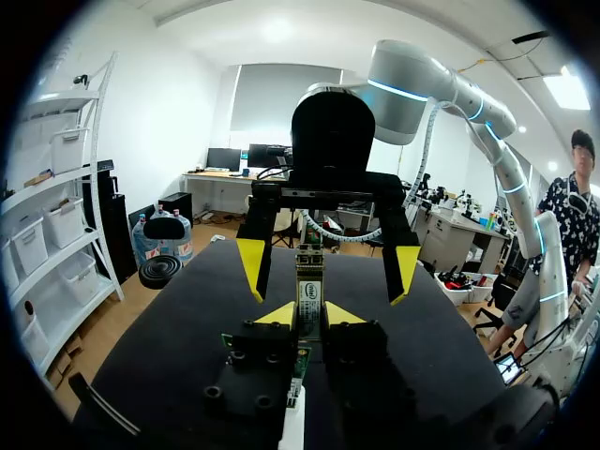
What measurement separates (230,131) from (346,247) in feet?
8.308

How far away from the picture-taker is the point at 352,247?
2.598 m

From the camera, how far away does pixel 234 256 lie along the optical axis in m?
0.502

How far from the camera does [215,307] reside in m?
0.318

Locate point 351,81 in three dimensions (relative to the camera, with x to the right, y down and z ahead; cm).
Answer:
(63.2, -223.6, 231.3)

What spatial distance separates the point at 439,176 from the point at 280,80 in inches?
115.03

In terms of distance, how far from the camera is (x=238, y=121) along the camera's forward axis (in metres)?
2.652

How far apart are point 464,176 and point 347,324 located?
3708mm

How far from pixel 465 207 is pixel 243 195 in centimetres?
348.4

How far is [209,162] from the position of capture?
277.8 cm

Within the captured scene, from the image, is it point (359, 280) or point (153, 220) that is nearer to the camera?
point (359, 280)

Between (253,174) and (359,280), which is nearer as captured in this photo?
(359,280)

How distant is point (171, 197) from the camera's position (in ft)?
6.430

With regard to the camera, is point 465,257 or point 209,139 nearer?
point 465,257

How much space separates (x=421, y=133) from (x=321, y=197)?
3.251m

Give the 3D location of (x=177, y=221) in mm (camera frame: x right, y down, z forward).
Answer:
(-824, -47, 1039)

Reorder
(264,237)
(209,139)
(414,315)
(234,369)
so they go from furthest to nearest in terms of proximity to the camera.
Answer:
(209,139)
(414,315)
(264,237)
(234,369)

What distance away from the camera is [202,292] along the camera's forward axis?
34.6cm

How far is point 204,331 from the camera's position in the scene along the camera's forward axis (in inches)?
10.29

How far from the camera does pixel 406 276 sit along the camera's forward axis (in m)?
0.113

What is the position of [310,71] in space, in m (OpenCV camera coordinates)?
(0.024, -2.409, 2.309)

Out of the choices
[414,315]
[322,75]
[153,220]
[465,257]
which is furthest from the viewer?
[322,75]

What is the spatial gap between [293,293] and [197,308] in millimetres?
201
